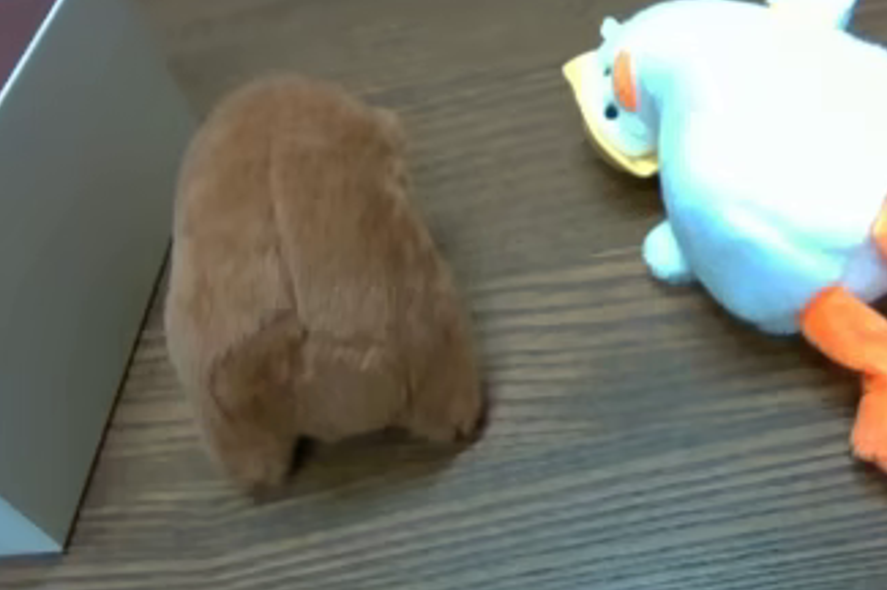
Measuring distance in pixels from the image's bottom edge, which of the brown plush at 317,331 or the white duck-ish toy at 743,99 is closer? -> The brown plush.
Suppose a gust pushed the white duck-ish toy at 743,99 leftward in the camera's view. Would that bring it nearer to the brown plush at 317,331 side to side? -> Yes.
Trimming a strip off just one side edge, which side, right or left, would you crop to cut out the brown plush at 317,331 but keep the white duck-ish toy at 743,99? -> Left.
